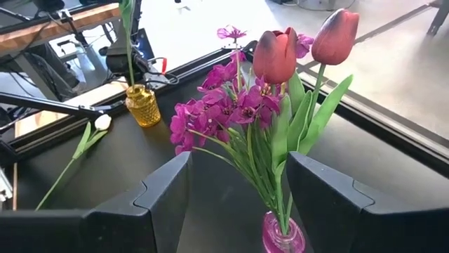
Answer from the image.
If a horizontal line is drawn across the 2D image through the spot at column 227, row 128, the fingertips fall below it.
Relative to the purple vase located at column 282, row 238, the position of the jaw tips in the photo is higher.
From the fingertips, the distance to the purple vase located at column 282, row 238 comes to 24.2 centimetres.
